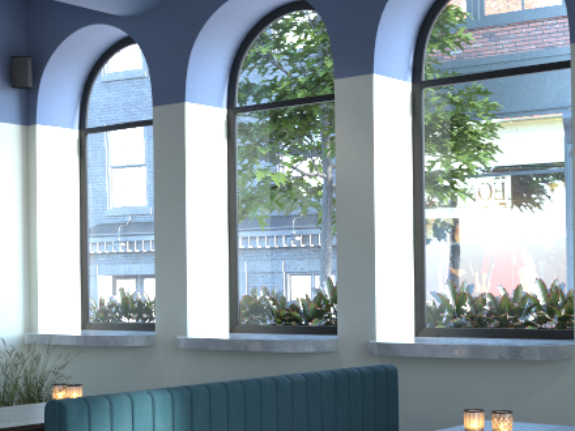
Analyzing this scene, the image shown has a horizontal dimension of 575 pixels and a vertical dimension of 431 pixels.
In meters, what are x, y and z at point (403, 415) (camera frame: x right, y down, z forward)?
(0.72, 1.24, 7.18)

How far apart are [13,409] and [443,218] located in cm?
328

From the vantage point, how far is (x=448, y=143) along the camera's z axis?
765cm

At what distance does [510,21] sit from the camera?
7432 millimetres

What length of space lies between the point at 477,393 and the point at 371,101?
195 centimetres

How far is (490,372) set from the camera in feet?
22.5

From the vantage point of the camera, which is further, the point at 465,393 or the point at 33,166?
the point at 33,166

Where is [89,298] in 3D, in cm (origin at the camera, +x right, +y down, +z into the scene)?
(-166, 69, 960)

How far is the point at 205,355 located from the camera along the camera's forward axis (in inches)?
321

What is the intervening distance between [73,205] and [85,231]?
0.78 ft

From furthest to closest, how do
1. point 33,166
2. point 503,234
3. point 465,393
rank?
point 33,166 > point 503,234 > point 465,393

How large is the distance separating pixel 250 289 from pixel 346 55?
1.99 meters

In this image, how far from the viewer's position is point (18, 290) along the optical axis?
30.3 feet

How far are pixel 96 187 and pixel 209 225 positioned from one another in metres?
1.51

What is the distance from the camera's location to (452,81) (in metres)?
7.63

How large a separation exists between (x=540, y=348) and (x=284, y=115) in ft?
9.41

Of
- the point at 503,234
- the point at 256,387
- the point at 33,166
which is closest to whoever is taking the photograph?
the point at 256,387

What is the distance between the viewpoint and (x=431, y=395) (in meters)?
7.07

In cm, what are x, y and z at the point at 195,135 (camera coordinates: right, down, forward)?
(-67, -58, 845)

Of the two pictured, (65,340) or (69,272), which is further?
(69,272)

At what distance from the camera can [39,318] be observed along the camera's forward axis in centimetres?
925

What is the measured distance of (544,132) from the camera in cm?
726
